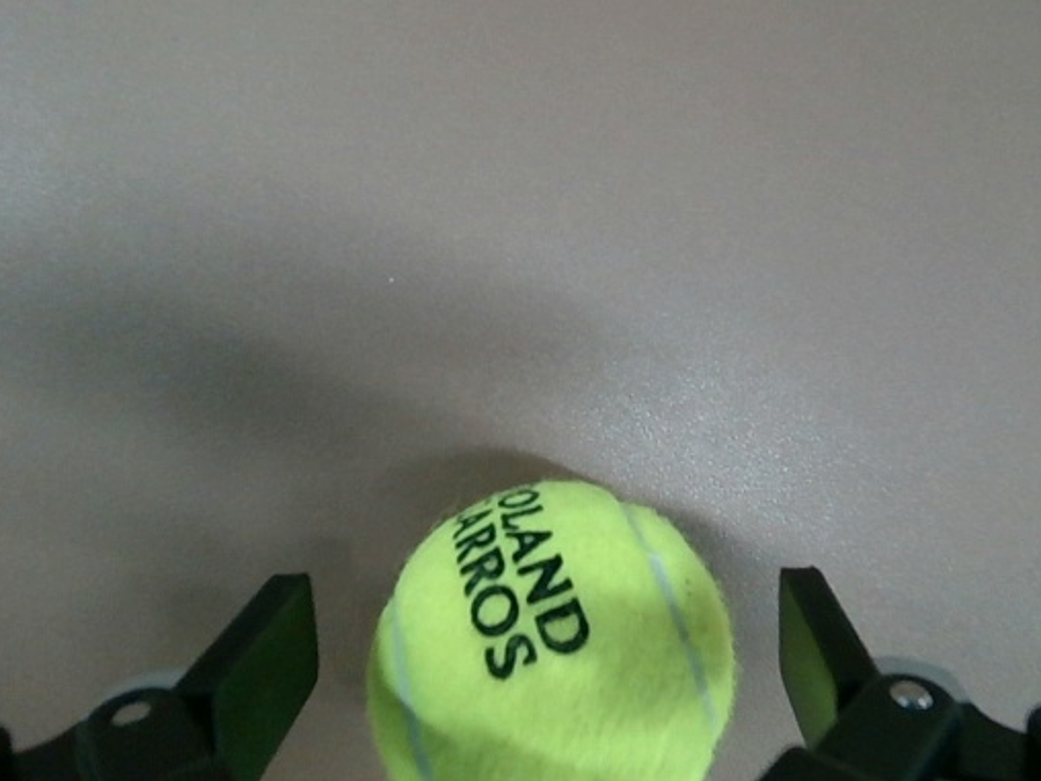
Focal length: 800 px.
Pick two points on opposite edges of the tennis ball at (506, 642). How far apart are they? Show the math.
True size: about 6.3 cm
Opposite edges: (373, 642), (732, 642)
Size in pixels = 732 - 373 = 359 px
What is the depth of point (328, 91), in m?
0.188
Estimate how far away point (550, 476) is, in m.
0.185
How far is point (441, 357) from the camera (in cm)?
18.4
